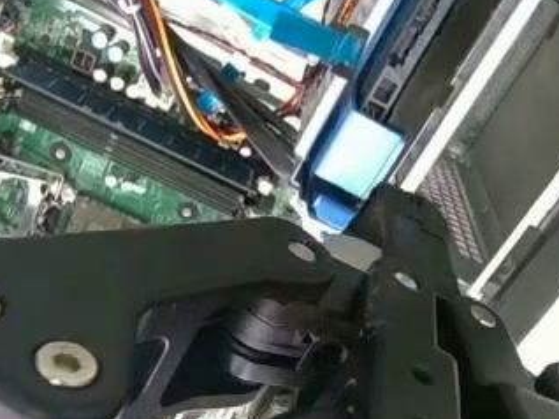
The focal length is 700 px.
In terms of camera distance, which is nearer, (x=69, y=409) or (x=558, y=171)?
(x=69, y=409)

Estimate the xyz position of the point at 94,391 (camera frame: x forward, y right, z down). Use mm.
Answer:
(70, -18, 18)

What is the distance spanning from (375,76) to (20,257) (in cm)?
16.9

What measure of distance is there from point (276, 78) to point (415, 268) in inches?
10.13

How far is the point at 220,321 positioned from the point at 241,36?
0.763 feet

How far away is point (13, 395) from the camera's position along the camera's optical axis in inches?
2.62

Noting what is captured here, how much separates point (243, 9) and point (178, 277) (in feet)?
0.378

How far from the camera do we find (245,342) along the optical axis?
107mm

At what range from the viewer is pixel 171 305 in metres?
0.090

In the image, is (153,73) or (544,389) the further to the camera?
(153,73)

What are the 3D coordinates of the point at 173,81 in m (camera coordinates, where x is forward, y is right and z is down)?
(0.324, -0.046, -0.056)

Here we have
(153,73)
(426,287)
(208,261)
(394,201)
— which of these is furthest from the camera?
(153,73)

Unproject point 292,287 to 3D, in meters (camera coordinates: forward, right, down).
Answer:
(0.106, 0.002, 0.012)

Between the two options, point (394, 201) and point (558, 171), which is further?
point (558, 171)

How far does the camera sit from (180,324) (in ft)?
0.309

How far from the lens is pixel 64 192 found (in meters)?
0.410

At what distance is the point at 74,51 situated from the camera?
0.374m

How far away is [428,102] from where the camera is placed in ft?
0.764

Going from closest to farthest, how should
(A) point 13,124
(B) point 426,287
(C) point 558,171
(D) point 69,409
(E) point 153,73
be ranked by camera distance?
1. (D) point 69,409
2. (B) point 426,287
3. (C) point 558,171
4. (E) point 153,73
5. (A) point 13,124

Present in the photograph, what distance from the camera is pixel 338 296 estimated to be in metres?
0.115

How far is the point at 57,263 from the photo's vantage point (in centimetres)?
8.6
